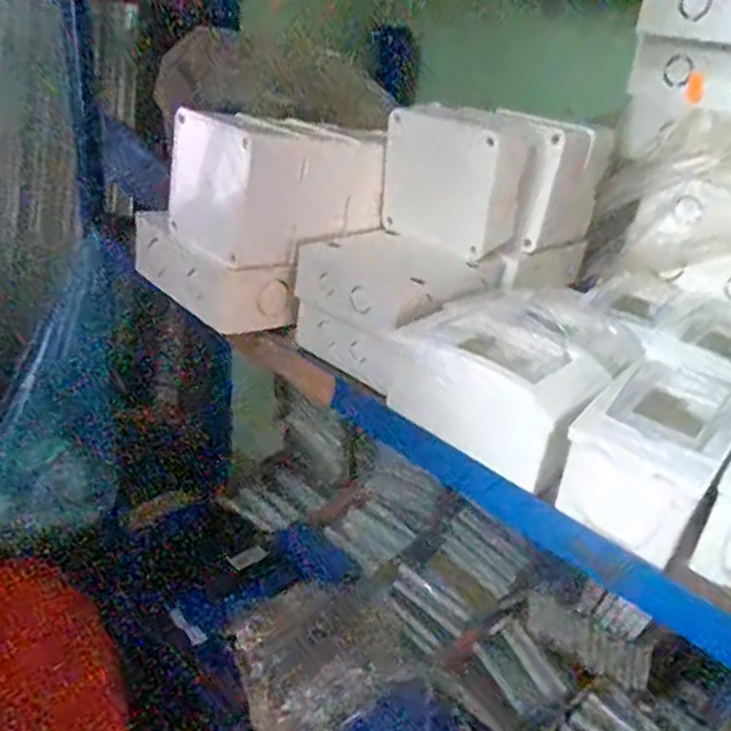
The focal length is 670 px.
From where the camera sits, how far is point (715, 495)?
0.34 meters

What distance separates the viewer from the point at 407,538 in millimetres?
1016

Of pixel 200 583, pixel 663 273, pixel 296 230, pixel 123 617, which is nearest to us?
pixel 296 230

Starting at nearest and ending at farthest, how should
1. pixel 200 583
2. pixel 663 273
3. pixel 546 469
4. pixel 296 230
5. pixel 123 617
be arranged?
pixel 546 469 → pixel 296 230 → pixel 663 273 → pixel 123 617 → pixel 200 583

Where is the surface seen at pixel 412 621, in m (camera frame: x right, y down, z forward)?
(0.063, 0.344, 0.892)

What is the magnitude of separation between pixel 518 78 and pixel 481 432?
68.0cm

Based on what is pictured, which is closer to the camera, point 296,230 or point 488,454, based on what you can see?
point 488,454

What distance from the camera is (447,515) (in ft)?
3.32

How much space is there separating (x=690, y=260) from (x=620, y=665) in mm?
510

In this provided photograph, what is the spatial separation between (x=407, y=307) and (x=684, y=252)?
288 millimetres

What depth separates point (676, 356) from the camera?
1.465ft

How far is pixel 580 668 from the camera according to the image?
854 millimetres

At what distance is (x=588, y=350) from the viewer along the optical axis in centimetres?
42.9

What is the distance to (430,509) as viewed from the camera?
102.8 cm

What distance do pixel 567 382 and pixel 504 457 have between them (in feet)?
0.19

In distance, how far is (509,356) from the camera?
41.8 centimetres

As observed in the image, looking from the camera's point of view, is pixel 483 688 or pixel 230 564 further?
pixel 230 564

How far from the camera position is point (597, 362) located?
0.41m

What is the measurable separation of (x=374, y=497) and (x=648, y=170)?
2.141 feet

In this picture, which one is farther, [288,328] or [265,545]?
[265,545]

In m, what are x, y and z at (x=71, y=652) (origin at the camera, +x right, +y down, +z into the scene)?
(-0.324, 0.316, 0.731)

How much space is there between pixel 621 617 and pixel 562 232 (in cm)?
48.1

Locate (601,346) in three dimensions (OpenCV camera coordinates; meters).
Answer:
(0.157, -0.013, 0.443)
